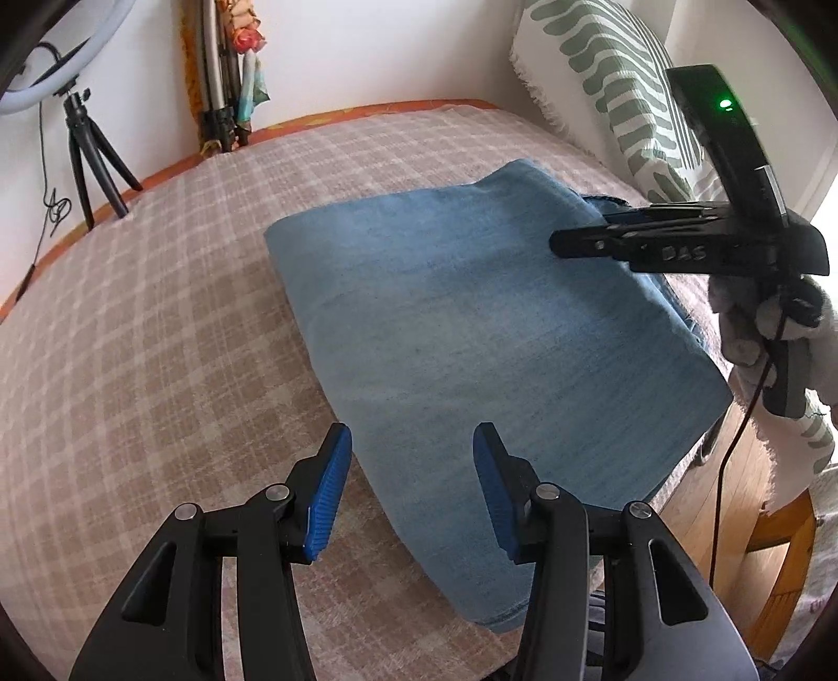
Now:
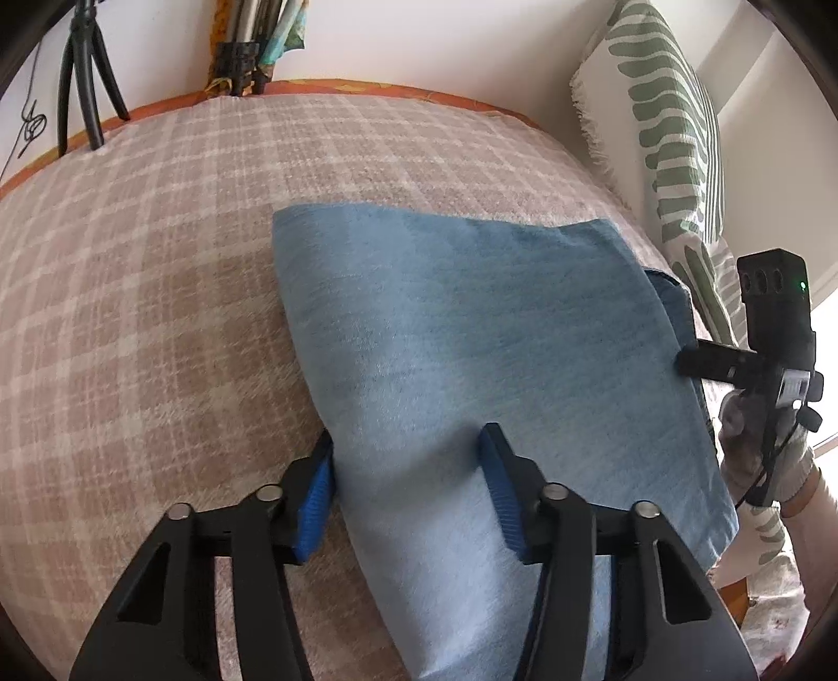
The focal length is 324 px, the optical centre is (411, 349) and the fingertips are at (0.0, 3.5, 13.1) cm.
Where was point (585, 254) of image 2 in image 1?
[499, 194]
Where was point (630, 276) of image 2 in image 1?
[547, 199]
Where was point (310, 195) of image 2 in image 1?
[300, 211]
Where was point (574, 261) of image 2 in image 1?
[489, 202]
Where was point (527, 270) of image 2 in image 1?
[449, 218]
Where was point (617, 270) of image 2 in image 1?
[530, 198]
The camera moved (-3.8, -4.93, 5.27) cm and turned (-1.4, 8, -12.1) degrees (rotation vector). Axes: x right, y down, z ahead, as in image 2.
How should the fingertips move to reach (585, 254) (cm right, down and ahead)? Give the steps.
Match in image 1: (499, 194)
Lens distortion: too large to triangulate
Depth: about 16.6 cm
Right of the camera: about 10.3 cm
Down from the camera: about -5.6 cm
Offset = (right, down, depth) - fingertips = (10.3, -5.6, 16.6) - (0.0, 3.5, 13.1) = (10.3, -9.1, 3.5) cm
Between the fingers? no
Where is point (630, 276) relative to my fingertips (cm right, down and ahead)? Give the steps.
Match in image 1: (547, 199)
Lens distortion: too large to triangulate
Depth: about 16.7 cm
Right of the camera: about 13.9 cm
Down from the camera: about -4.6 cm
Offset = (right, down, depth) - fingertips = (13.9, -4.6, 16.7) - (0.0, 3.5, 13.1) = (13.9, -8.1, 3.6) cm
Between the fingers? no
